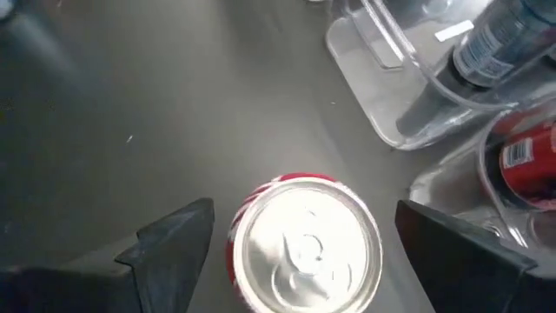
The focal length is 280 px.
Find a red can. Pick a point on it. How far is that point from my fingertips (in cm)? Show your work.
Where the fingertips would meet: at (304, 206), depth: about 10.9 cm
Red can: at (527, 155), depth: about 19.7 cm
Ahead = object depth - fingertip depth = 19.7 - 10.9 = 8.8 cm
Right of the fingertips: about 16.7 cm
Down from the fingertips: about -2.1 cm
Total distance = sqrt(ahead^2 + right^2 + down^2) = sqrt(8.8^2 + 16.7^2 + (-2.1)^2) = 19.0 cm
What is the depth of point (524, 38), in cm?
19.0
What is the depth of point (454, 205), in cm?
22.6
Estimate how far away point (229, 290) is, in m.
0.212
